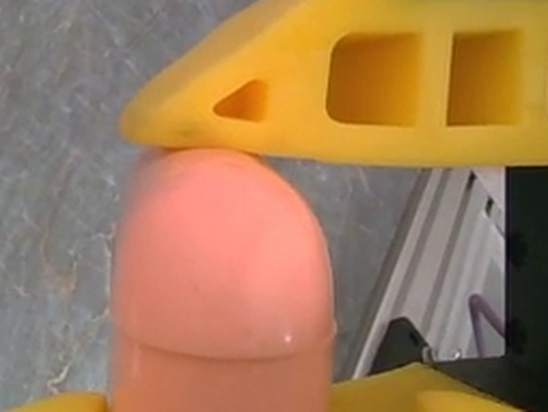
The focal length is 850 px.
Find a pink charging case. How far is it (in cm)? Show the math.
Location: (216, 374)
Endpoints: (111, 373), (331, 381)
Size in the image = √((331 − 111)² + (381 − 373)²) = 220 px
Physical size ≈ 2.0 cm
Distance = focal length × physical size / size in the image = 850 × 2.0 / 220 = 7.7 cm
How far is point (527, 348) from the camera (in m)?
0.152
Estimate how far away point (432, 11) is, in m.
0.095
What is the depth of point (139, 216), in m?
0.081
